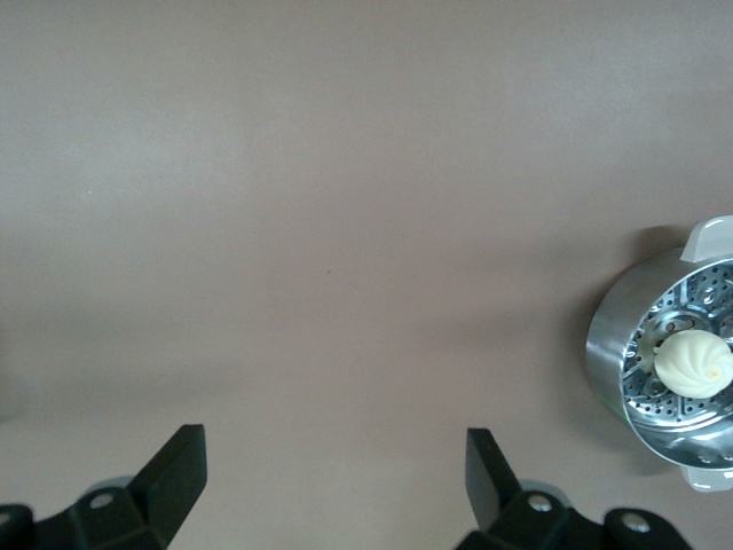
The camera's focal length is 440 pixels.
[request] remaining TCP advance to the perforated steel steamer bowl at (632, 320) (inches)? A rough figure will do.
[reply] 11 inches from the fingertips.
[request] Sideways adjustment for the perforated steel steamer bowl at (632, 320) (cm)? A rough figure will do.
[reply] From here, 28 centimeters to the right.
